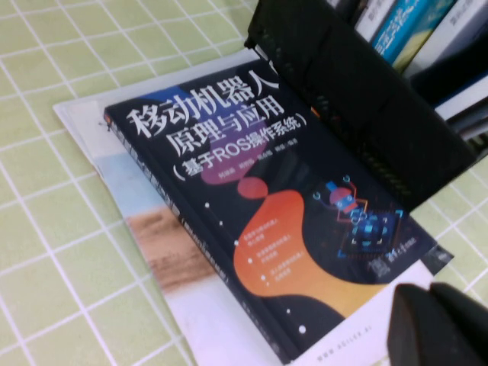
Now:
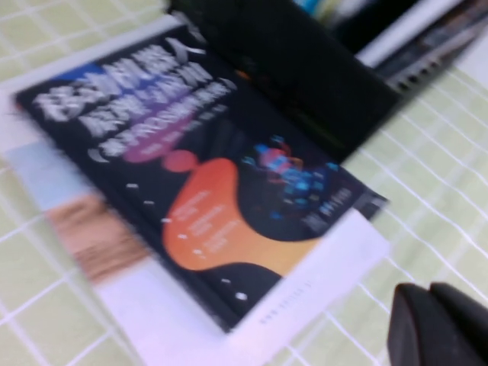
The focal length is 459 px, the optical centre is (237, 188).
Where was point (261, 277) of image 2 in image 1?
[323, 314]
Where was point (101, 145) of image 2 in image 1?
[184, 164]
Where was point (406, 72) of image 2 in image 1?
[486, 131]
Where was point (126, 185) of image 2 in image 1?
[203, 204]
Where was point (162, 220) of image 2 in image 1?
[234, 243]
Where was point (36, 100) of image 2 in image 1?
[130, 115]
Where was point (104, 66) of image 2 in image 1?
[190, 91]
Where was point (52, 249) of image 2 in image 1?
[126, 256]
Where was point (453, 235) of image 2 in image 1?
out of view
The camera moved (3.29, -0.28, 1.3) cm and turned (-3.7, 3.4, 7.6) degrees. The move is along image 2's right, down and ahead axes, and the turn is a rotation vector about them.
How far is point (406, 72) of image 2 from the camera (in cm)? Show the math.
Same point in image 1: (486, 131)
Lens distortion: small
Corrected for the turn = (486, 131) rotated by (3.7, -3.4, -7.6) degrees = (443, 73)
Shift in x = 443 - 406 = 37 px
Pixels from centre = 443 - 237 = 206 px
Depth = (focal length * move right - pixels from centre * move ahead) / shift = (459 * 3.29 - 206 * 1.3) / 37 = (1510.11 - 267.8) / 37 = 1242.31 / 37 = 33.6 cm
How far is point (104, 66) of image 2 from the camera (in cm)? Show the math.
Same point in image 1: (190, 91)
Lens distortion: small
Corrected for the turn = (190, 91) rotated by (3.7, -3.4, -7.6) degrees = (147, 68)
Shift in x = 147 - 104 = 43 px
Pixels from centre = 147 - 237 = -90 px
Depth = (focal length * move right - pixels from centre * move ahead) / shift = (459 * 3.29 - (-90) * 1.3) / 43 = (1510.11 - (-117)) / 43 = 1627.11 / 43 = 37.8 cm
